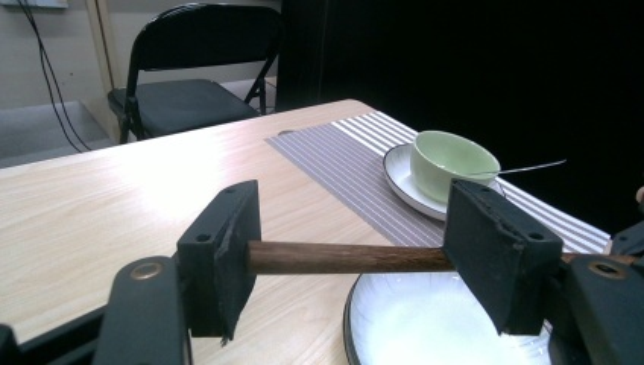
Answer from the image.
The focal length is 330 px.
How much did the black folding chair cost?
Can't tell from the photo
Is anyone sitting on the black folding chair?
No, the folding chair is empty.
What is the longest measurement of the object at (342, 256) (centimetres)?
5.8cm
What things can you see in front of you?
Table, folding chair, green bowl, plates, striped mat, brown stick, thin utensil
